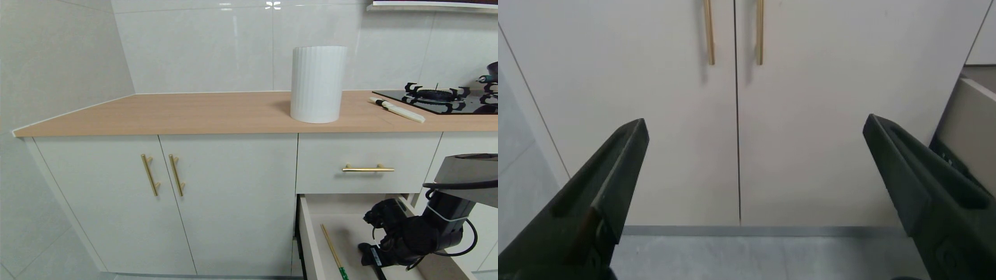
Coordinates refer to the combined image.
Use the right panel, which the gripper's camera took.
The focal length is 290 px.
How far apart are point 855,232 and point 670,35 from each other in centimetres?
78.0

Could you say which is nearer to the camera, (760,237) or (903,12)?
(903,12)

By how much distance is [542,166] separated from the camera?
25.56 inches

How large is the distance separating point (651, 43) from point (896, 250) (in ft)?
2.856

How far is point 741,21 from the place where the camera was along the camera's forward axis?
485mm

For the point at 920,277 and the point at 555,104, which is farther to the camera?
the point at 920,277

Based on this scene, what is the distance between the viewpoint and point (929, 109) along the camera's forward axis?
0.590 meters

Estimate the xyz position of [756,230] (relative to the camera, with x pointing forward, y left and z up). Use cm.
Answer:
(90.4, -3.0, -28.3)

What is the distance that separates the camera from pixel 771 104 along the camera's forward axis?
0.581m

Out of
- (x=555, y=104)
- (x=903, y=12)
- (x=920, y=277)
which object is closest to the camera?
(x=903, y=12)

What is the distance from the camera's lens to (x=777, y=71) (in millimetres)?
540

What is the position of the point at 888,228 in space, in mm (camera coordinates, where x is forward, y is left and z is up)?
(887, -430, -270)

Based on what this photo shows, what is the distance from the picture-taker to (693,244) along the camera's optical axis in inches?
35.26

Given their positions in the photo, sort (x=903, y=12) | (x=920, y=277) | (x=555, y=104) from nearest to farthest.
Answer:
(x=903, y=12) → (x=555, y=104) → (x=920, y=277)

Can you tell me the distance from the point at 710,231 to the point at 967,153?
686 mm

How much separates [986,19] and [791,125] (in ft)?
1.227

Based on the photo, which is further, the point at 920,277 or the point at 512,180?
the point at 920,277

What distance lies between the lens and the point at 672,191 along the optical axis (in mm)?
729

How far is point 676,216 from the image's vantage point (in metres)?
0.786

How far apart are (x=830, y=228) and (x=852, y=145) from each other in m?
0.363

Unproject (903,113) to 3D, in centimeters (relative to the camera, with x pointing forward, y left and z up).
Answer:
(59.6, -31.9, 5.3)

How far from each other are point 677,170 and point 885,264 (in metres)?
0.649

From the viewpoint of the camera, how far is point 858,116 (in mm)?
600
